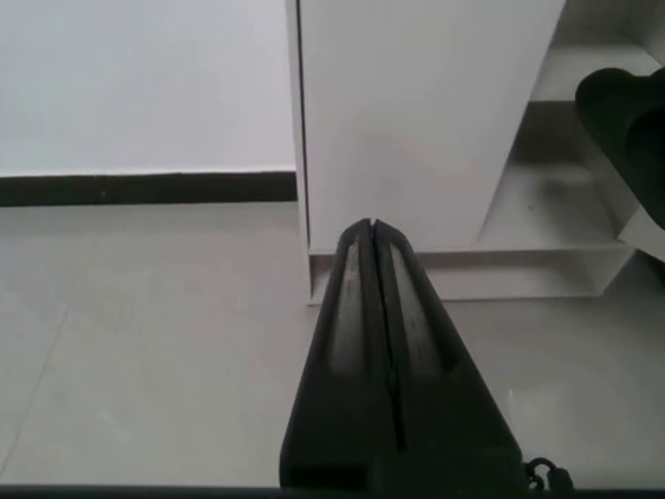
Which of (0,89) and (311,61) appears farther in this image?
(0,89)

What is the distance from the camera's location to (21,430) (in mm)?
540

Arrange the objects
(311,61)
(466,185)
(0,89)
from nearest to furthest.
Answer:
(311,61) < (466,185) < (0,89)

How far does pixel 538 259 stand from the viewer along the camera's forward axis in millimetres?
691

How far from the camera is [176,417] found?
1.810 ft

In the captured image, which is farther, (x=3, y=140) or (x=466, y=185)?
(x=3, y=140)

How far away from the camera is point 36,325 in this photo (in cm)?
63.0

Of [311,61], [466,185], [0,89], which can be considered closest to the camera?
[311,61]

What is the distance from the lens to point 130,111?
25.89 inches

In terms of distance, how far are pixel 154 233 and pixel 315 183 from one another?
0.37 metres

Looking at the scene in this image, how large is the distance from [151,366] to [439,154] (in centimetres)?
45.1

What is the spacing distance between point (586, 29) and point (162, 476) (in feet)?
2.49

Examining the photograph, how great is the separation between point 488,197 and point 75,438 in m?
0.56

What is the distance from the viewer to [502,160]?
18.53 inches

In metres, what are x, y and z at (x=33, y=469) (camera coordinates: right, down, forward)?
(-0.343, 0.253, 0.511)

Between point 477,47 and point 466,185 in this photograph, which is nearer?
point 477,47

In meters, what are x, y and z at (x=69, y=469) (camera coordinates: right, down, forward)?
(-0.302, 0.252, 0.511)

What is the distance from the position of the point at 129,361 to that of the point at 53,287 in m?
0.18

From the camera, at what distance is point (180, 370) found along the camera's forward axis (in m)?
0.59

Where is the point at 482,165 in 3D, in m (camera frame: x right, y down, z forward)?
(0.158, -0.088, 0.475)

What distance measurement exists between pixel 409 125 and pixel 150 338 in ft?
1.46

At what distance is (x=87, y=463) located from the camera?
51.6 cm

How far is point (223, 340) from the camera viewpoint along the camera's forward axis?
0.62 m
